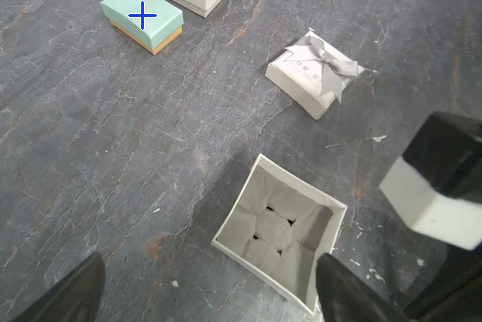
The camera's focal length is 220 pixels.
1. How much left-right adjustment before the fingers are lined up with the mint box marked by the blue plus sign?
7.5 centimetres left to line up with the mint box marked by the blue plus sign.
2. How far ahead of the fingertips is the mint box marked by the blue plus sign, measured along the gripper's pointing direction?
The mint box marked by the blue plus sign: 20.6 centimetres.
